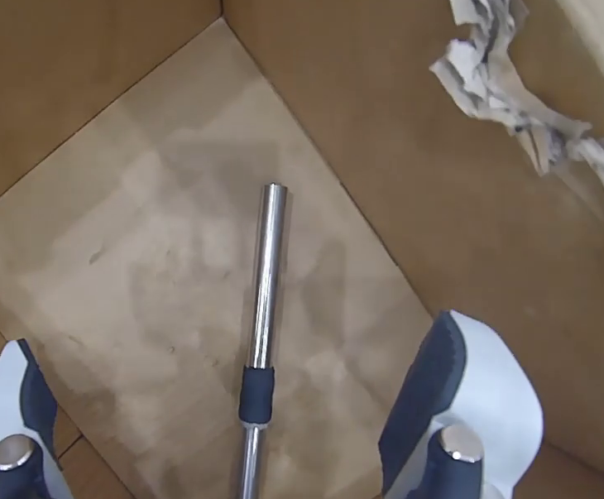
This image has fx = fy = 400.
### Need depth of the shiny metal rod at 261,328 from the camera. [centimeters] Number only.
23.6

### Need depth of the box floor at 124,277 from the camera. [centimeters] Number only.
23.4

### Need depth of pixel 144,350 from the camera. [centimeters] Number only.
23.4

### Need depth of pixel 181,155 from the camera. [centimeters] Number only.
24.3

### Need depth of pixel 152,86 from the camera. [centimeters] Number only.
24.2

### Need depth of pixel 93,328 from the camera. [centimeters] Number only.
23.0

